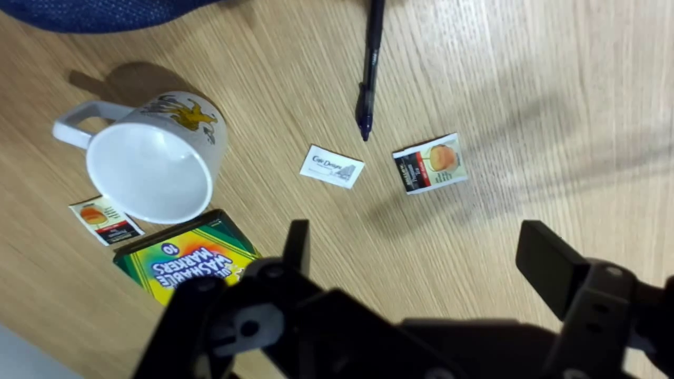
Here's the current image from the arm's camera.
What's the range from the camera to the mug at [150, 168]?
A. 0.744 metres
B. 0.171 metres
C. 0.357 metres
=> C
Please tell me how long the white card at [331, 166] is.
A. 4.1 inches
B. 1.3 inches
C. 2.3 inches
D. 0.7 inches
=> C
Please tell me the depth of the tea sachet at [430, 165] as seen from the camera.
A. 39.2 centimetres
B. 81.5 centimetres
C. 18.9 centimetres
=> A
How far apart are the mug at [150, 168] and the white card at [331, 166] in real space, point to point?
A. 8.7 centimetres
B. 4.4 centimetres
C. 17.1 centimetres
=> C
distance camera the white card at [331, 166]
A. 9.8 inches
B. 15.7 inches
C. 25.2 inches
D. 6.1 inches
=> B
